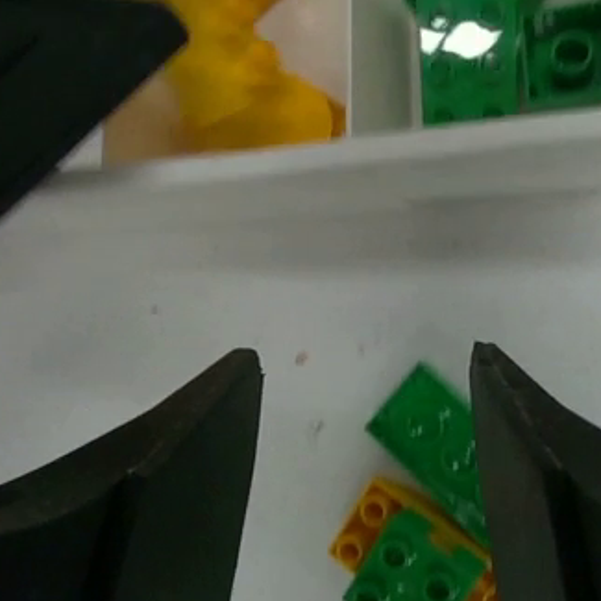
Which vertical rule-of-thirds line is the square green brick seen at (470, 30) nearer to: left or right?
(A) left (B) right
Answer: B
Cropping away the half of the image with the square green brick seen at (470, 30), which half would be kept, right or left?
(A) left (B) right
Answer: A
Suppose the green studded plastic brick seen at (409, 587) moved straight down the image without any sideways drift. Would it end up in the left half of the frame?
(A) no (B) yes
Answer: A
